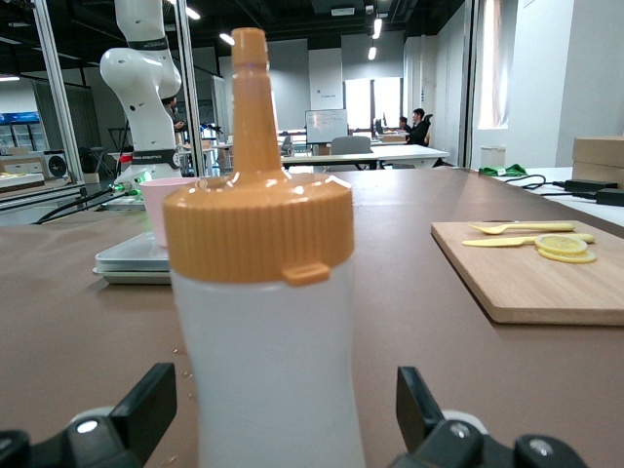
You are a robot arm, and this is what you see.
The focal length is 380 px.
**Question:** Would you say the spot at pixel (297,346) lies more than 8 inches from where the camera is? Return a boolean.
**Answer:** false

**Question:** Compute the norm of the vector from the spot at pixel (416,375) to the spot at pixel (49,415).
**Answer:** 10.0 inches

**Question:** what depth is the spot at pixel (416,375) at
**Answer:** 5.4 inches

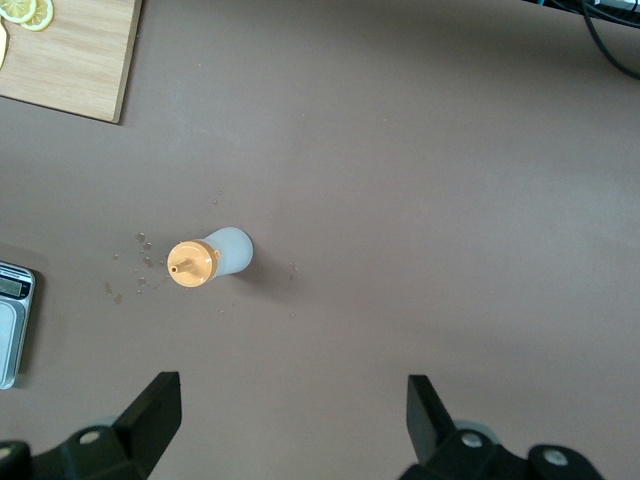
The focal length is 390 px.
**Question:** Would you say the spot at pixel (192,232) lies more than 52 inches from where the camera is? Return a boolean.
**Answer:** false

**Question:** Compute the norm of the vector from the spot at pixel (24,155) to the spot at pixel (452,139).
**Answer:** 26.3 inches

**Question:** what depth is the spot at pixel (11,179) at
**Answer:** 24.2 inches

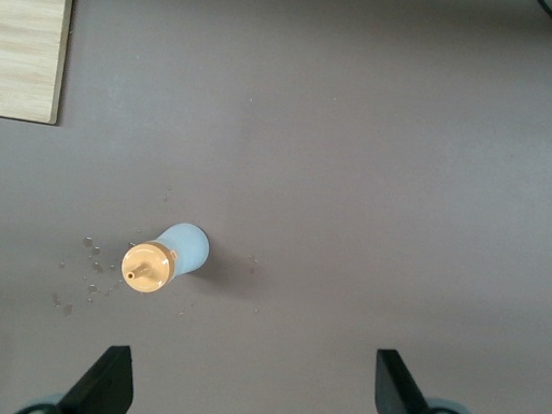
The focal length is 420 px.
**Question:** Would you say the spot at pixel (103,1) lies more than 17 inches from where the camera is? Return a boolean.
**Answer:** true

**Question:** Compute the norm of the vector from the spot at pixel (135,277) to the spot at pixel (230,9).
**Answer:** 15.7 inches

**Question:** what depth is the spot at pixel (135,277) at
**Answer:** 17.0 inches

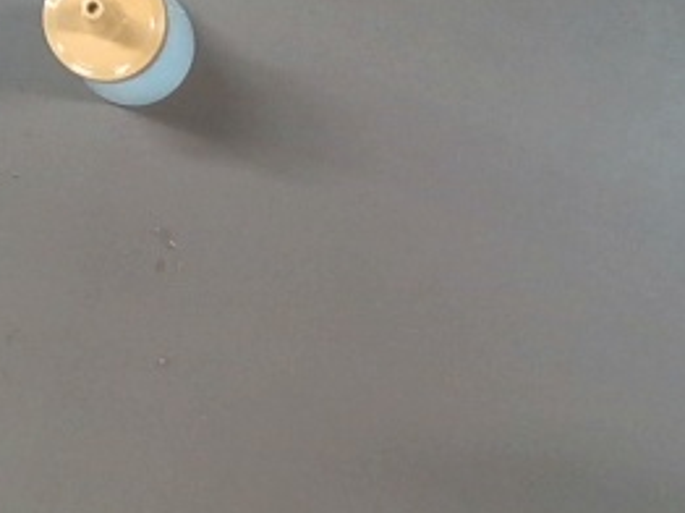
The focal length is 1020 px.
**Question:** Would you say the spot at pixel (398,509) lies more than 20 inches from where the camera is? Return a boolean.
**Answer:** true

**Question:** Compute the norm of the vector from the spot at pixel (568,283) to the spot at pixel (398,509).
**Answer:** 6.9 inches

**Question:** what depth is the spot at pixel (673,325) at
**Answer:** 25.5 inches

